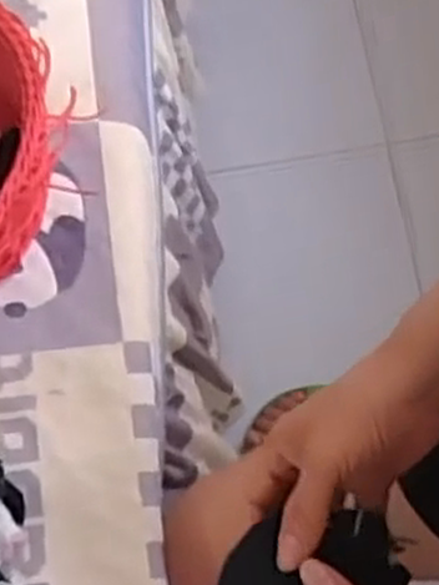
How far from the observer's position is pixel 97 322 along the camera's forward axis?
713 millimetres

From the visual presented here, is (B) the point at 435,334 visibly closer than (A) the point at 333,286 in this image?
Yes

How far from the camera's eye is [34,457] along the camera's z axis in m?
0.681

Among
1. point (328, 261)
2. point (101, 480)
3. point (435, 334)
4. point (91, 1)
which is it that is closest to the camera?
point (435, 334)

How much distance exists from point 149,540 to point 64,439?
91mm

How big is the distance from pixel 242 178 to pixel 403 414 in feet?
2.634

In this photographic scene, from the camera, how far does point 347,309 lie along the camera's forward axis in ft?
4.556

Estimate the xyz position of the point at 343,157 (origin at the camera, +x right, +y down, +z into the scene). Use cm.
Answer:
(16.6, -18.0, 124.8)

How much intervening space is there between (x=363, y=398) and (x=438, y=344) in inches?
1.84

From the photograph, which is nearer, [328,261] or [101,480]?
[101,480]

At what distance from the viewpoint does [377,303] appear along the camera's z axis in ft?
4.566

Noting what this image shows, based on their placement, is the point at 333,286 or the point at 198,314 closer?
the point at 198,314

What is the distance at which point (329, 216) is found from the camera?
130.4cm

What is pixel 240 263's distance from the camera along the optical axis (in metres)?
1.322

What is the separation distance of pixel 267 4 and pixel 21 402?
1292 mm

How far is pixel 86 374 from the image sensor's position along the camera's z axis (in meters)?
0.697

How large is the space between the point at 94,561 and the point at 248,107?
1379 mm

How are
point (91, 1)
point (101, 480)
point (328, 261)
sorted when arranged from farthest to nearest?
point (328, 261) > point (91, 1) > point (101, 480)

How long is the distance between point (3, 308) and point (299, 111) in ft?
4.430

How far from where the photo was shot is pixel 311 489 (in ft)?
1.554

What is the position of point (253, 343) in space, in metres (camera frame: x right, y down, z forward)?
(0.051, 0.075, 1.393)

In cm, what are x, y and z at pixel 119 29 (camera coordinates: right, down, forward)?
(-8.9, -23.6, 85.7)

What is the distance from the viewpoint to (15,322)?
71.1 cm
